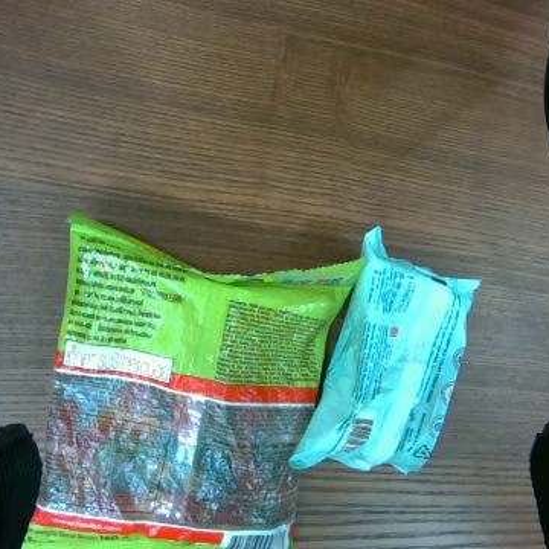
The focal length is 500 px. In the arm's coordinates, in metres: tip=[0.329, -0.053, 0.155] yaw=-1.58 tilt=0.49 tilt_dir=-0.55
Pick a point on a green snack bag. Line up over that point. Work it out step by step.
Green snack bag: at (189, 349)
Spot straight below the gripper: (206, 337)
Gap right in the picture ≈ -0.007 m
Gap up in the picture ≈ -0.006 m
Picture right, in the arm's axes = (cos(yaw), sin(yaw)) = (cos(-1.58), sin(-1.58)) = (-0.009, -1.000)
Picture up, in the arm's axes = (-sin(yaw), cos(yaw)) = (1.000, -0.009)
Move = gap right * picture right + gap up * picture up = -0.007 * (-0.009, -1.000) + (-0.006) * (1.000, -0.009) = (-0.006, 0.007) m
Goal = tip + move = (0.329, -0.053) + (-0.006, 0.007) = (0.323, -0.046) m
Distance to move = sqrt((-0.006)^2 + 0.007^2) = 0.009 m
Lined up before moving (within 0.02 m)? 0.009 < 0.02, so yes
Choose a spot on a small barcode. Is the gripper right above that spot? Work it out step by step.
Small barcode: at (363, 426)
Spot straight below the gripper: (206, 337)
Gap right in the picture ≈ 0.077 m
Gap up in the picture ≈ -0.045 m
Picture right, in the arm's axes = (cos(yaw), sin(yaw)) = (cos(-1.58), sin(-1.58)) = (-0.009, -1.000)
Picture up, in the arm's axes = (-sin(yaw), cos(yaw)) = (1.000, -0.009)
Move = gap right * picture right + gap up * picture up = 0.077 * (-0.009, -1.000) + (-0.045) * (1.000, -0.009) = (-0.046, -0.077) m
Goal = tip + move = (0.329, -0.053) + (-0.046, -0.077) = (0.283, -0.130) m
Distance to move = sqrt((-0.046)^2 + (-0.077)^2) = 0.090 m
Lined up (within 0.02 m)? 0.090 >= 0.02, so no
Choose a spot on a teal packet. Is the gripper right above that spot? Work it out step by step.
Teal packet: at (394, 371)
Spot straight below the gripper: (206, 337)
Gap right in the picture ≈ 0.093 m
Gap up in the picture ≈ -0.019 m
Picture right, in the arm's axes = (cos(yaw), sin(yaw)) = (cos(-1.58), sin(-1.58)) = (-0.009, -1.000)
Picture up, in the arm's axes = (-sin(yaw), cos(yaw)) = (1.000, -0.009)
Move = gap right * picture right + gap up * picture up = 0.093 * (-0.009, -1.000) + (-0.019) * (1.000, -0.009) = (-0.020, -0.093) m
Goal = tip + move = (0.329, -0.053) + (-0.020, -0.093) = (0.309, -0.146) m
Distance to move = sqrt((-0.020)^2 + (-0.093)^2) = 0.095 m
Lined up (within 0.02 m)? 0.095 >= 0.02, so no
